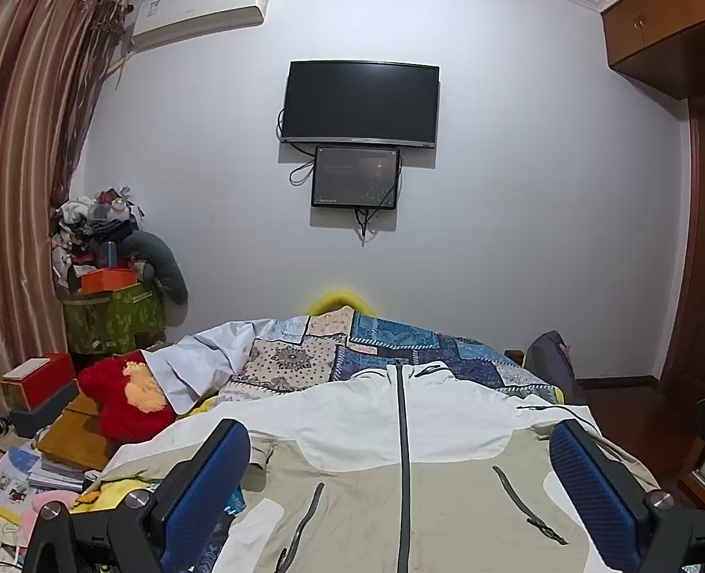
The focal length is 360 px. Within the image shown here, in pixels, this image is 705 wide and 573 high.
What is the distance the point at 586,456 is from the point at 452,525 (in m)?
0.371

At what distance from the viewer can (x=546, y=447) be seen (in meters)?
0.482

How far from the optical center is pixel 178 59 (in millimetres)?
1594

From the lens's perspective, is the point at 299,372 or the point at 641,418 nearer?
the point at 299,372

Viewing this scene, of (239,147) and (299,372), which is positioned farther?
(239,147)

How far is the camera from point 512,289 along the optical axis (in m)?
1.735

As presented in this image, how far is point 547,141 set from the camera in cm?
158.1

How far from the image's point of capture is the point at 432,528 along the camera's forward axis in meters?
0.356

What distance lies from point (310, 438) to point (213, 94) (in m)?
1.793

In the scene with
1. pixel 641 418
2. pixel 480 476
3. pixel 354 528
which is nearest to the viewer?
pixel 354 528

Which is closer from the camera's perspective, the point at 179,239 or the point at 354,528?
the point at 354,528

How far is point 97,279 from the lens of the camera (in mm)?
1310

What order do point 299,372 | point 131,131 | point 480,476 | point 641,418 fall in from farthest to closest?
point 131,131, point 641,418, point 299,372, point 480,476

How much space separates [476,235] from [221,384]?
1.374 meters

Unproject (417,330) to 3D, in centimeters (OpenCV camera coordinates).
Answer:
(19.5, 13.0, 106.5)

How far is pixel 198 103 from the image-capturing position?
5.375 feet

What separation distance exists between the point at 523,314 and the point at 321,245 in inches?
43.49

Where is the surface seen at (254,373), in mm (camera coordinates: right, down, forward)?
(-234, 199, 811)

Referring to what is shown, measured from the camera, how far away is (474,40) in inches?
59.30

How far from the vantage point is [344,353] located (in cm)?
92.2

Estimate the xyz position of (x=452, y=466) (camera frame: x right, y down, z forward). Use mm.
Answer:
(148, 273, 484)

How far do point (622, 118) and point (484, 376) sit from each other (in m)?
1.892

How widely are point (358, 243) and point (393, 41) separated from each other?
3.568 ft
